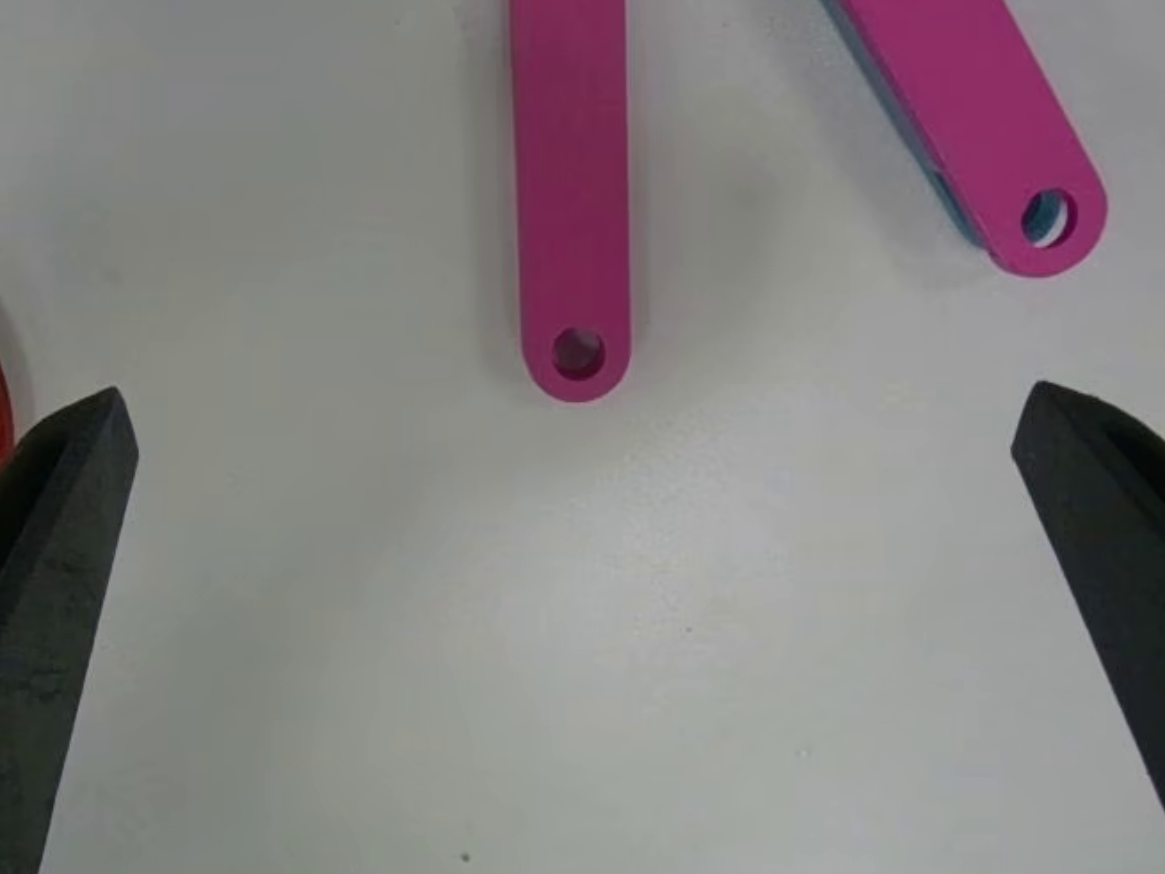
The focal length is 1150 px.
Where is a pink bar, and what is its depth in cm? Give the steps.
Pixel: (559, 216)
Edge pixels: (514, 122), (626, 117)
Apparent size = √((626 − 514)² + (122 − 117)²) = 112 px
Physical size ≈ 1.8 cm
Distance from the camera = focal length × physical size ÷ apparent size = 1150 × 1.8 ÷ 112 = 18.5 cm
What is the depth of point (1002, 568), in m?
0.214
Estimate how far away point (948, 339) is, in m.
0.201
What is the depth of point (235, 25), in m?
0.184
